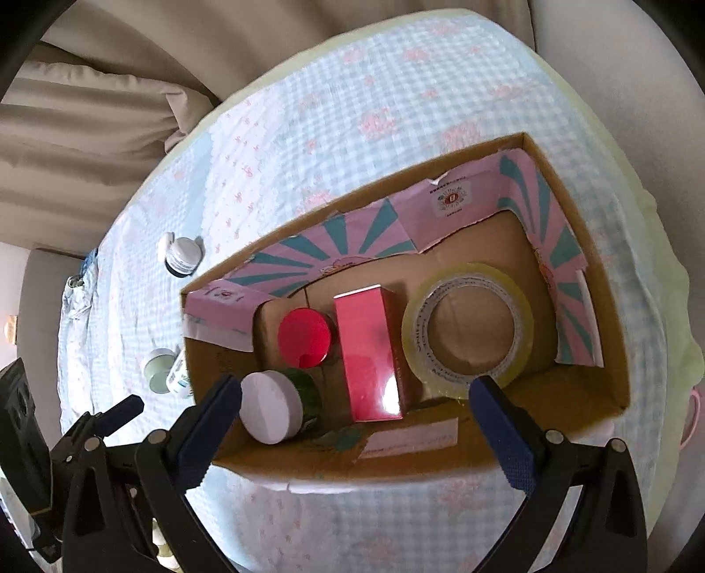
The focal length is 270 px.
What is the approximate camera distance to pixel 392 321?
8.12 inches

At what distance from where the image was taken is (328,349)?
21.5 centimetres

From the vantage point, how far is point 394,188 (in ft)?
0.493

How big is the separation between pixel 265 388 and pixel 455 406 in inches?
6.12

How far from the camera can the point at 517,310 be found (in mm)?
155

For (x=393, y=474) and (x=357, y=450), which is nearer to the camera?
(x=393, y=474)

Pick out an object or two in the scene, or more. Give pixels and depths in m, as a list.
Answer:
- red carton (367, 355): 0.200 m
- tape roll (467, 325): 0.204 m
- small dark-based bottle (181, 256): 0.344 m
- cardboard box (573, 207): 0.101 m
- white-lidded green jar (271, 412): 0.209 m
- red-lidded jar (303, 336): 0.223 m

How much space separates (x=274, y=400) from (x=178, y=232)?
1.285 ft

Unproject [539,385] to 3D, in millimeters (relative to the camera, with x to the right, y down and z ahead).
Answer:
(128, 60, 148)

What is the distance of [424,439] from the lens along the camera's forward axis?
0.151 m

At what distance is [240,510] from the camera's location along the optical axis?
0.915 feet

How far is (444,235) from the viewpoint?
20.8 centimetres

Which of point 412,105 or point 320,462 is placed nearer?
point 320,462

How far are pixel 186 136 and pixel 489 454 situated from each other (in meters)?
0.822

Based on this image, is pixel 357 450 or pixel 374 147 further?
pixel 374 147

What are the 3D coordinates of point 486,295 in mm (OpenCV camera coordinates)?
(107, -3, 201)

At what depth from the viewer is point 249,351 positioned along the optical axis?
0.885 ft

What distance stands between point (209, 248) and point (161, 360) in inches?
7.41
